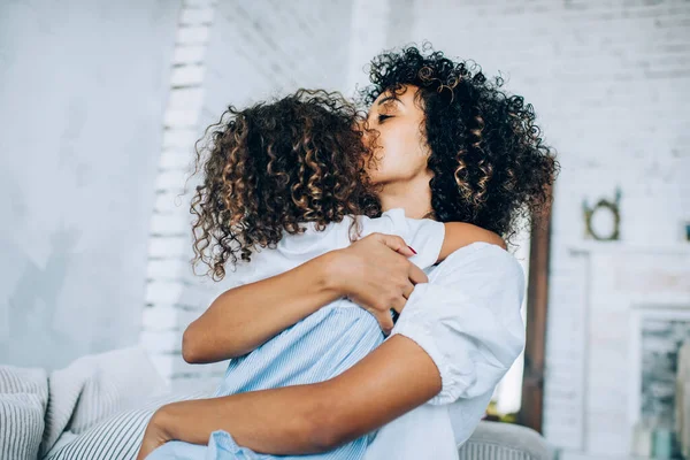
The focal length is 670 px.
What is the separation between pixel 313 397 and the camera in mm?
979

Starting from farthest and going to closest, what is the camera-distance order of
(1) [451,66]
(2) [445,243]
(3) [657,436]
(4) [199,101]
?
(3) [657,436], (4) [199,101], (1) [451,66], (2) [445,243]

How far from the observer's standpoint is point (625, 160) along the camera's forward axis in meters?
4.97

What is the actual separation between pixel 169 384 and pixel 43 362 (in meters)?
0.61

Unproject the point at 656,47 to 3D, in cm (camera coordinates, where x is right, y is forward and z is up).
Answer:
(230, 496, 135)

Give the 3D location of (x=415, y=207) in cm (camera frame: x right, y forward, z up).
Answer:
(15, 146, 5)

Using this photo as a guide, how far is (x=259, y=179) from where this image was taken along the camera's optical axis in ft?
4.01

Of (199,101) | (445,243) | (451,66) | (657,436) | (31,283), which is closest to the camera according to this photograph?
(445,243)

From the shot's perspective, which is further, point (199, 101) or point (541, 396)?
point (541, 396)

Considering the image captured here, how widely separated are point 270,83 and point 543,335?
9.04 feet

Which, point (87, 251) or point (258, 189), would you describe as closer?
point (258, 189)

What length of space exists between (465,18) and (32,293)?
428cm

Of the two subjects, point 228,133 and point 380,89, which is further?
point 380,89

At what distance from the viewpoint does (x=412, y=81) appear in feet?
4.94

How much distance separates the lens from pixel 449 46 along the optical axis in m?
5.40

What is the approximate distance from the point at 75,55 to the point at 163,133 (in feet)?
2.04

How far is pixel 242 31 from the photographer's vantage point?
3.22 m

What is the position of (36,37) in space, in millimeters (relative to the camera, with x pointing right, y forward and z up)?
(-975, 2119, 608)

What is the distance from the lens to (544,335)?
193 inches

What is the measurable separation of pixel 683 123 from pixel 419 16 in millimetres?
2187

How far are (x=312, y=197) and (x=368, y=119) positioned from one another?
0.30 m

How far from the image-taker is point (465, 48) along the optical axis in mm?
5375

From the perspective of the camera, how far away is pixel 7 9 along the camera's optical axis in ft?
6.61
